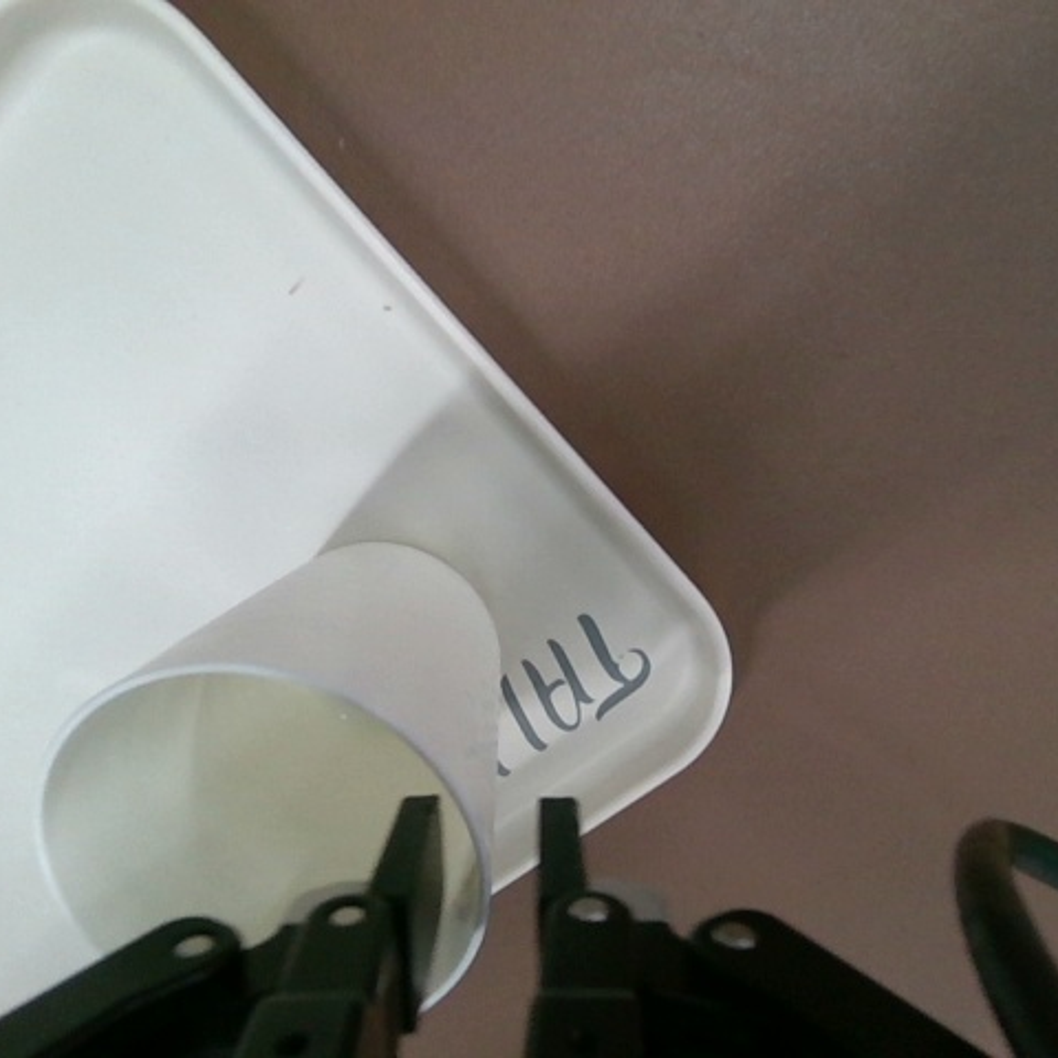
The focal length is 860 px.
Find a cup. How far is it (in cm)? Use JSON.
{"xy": [225, 783], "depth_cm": 18.1}
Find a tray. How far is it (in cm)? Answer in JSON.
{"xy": [144, 375], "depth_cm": 19.8}
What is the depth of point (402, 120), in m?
0.18
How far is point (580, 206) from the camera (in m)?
0.18
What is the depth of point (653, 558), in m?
0.20
